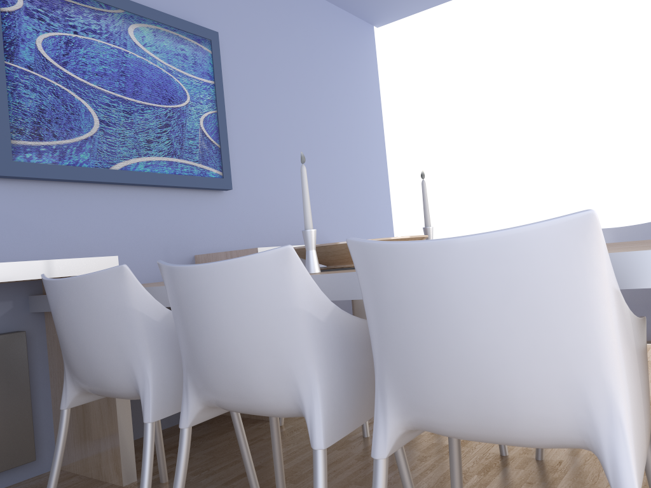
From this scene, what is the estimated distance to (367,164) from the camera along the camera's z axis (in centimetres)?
452

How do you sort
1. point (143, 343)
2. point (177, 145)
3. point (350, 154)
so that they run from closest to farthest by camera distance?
1. point (143, 343)
2. point (177, 145)
3. point (350, 154)

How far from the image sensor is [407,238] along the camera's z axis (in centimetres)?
176

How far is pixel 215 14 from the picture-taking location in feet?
10.8

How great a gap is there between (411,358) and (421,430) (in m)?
0.26

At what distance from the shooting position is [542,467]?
73.6 inches

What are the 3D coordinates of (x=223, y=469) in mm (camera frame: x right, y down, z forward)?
(-385, 851, 2130)

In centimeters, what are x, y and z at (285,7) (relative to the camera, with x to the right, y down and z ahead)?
(-27, -162, 385)

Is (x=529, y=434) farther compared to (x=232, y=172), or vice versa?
(x=232, y=172)

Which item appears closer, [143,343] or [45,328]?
[143,343]

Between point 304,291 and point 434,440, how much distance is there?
1.34 meters

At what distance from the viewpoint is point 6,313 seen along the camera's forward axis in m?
2.22

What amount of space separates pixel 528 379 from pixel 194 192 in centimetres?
245

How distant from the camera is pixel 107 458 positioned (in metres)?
2.10

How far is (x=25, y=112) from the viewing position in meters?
2.28

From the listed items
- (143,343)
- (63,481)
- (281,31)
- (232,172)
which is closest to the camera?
(143,343)

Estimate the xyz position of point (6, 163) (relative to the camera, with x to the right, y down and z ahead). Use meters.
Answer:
(-1.25, -0.31, 2.20)

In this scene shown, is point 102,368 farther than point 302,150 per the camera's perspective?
No

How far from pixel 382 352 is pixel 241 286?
13.2 inches

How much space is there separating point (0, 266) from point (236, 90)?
6.38 feet

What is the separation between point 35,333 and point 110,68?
4.06ft

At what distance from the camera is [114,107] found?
261 centimetres

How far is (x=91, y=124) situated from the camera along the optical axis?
2.51m
